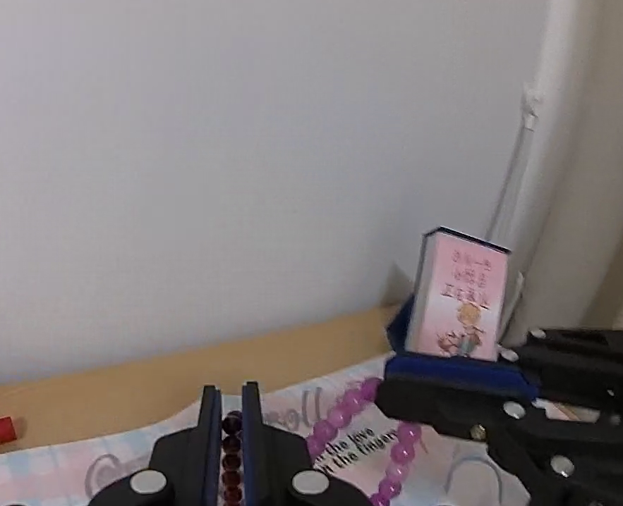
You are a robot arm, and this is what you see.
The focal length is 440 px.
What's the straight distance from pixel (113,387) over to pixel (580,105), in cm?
Around 80.0 cm, point to point.

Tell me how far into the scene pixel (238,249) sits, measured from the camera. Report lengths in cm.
Looks like 41.7 cm.

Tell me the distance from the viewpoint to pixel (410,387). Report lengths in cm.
Somewhere near 14.1 cm.

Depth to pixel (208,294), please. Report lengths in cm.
The depth is 41.3 cm.

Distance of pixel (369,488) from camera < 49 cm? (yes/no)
yes

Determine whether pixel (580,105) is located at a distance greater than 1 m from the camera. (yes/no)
no

